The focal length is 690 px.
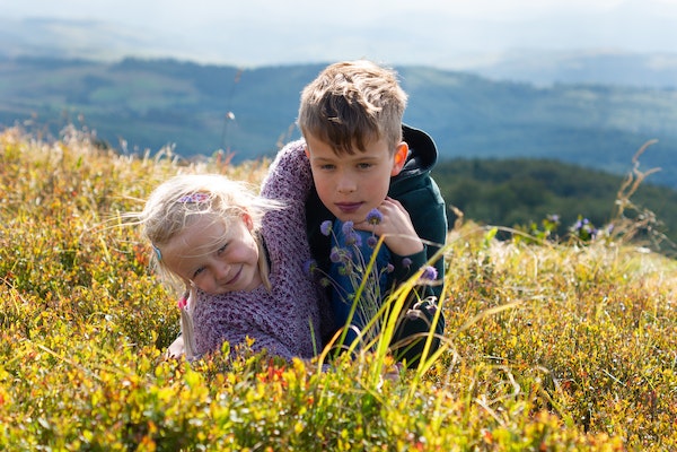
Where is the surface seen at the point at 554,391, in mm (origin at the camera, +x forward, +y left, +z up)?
(3846, -1203, -920)

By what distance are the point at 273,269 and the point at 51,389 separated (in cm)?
167

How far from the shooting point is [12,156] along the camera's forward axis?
28.6ft

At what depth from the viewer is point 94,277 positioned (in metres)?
5.01

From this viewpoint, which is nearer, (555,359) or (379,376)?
(379,376)

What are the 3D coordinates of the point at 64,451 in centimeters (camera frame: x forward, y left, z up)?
(234, 93, -76)

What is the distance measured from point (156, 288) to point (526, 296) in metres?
2.96

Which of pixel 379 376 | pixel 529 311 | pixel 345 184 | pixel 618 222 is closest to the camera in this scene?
pixel 379 376

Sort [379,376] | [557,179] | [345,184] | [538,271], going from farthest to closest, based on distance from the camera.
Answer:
[557,179]
[538,271]
[345,184]
[379,376]

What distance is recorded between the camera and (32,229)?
5535mm

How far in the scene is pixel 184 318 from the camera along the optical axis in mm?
4066

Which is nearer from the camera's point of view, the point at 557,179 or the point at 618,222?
the point at 618,222

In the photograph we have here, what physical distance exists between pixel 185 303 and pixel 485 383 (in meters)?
1.84

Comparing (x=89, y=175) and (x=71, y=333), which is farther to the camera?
(x=89, y=175)

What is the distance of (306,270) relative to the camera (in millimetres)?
4184

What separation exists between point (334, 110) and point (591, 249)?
5.19 m

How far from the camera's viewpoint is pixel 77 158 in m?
8.64

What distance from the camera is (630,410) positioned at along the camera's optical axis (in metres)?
3.68

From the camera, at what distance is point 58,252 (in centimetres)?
529

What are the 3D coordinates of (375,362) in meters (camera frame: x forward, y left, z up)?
(2.80, -0.15, -0.55)

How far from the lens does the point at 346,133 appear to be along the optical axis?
3.45 meters

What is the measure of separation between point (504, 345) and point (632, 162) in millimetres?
4767

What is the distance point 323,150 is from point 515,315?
2.10 m
